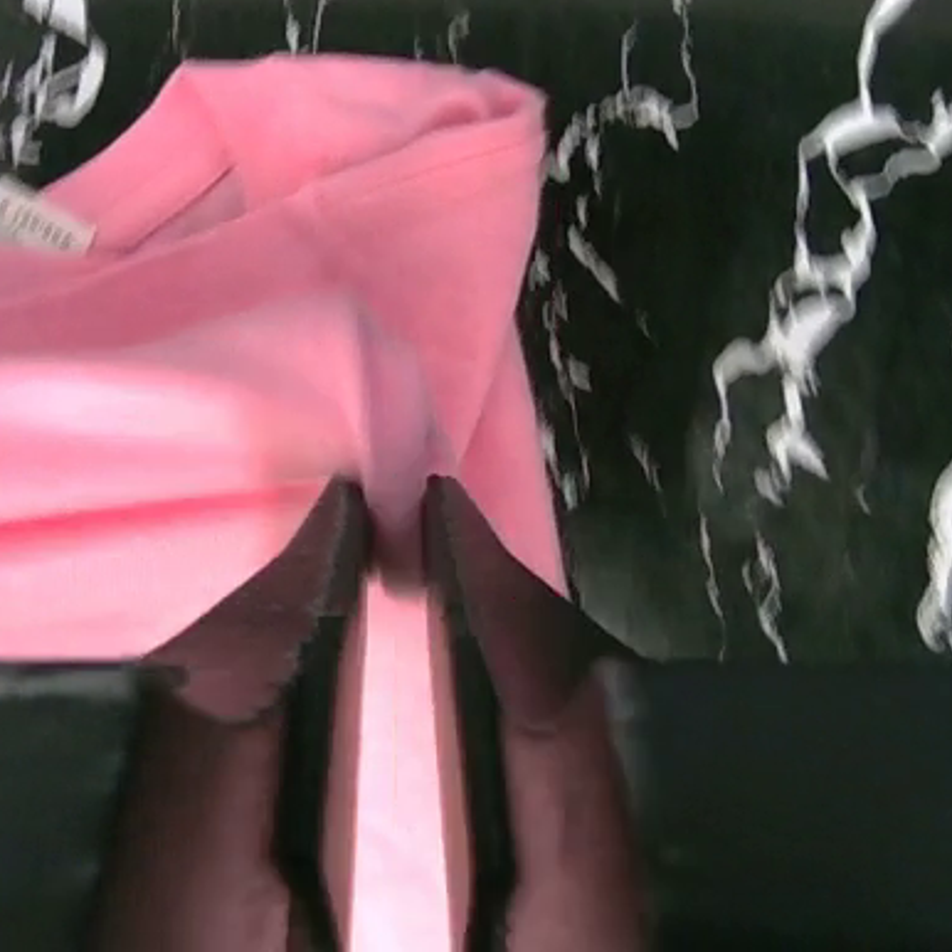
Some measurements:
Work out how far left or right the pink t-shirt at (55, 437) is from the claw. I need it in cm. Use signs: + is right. -5.9
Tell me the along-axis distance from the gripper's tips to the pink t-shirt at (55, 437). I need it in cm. 1.7
